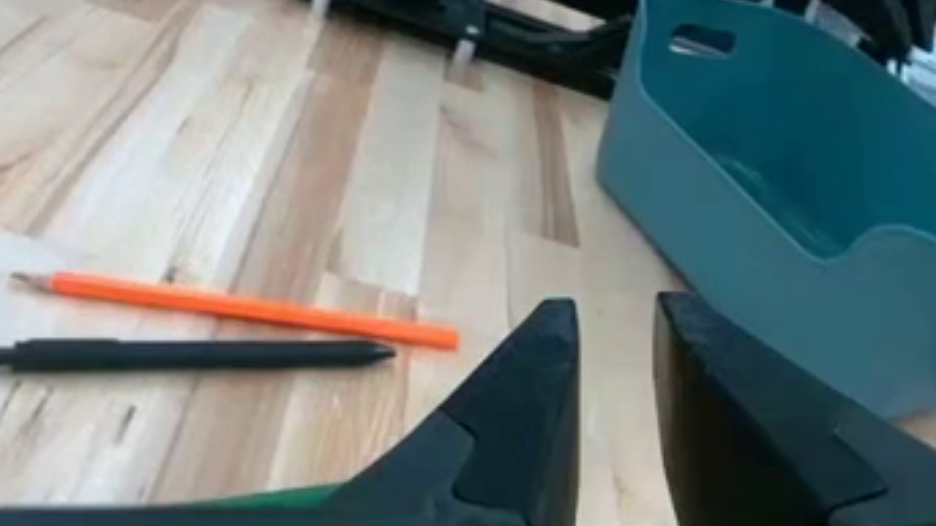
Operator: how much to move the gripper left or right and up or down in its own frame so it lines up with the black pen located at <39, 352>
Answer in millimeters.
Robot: The gripper should go 177 millimeters left and 102 millimeters down.
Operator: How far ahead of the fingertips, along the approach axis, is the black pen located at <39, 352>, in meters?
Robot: Close to 0.163 meters.
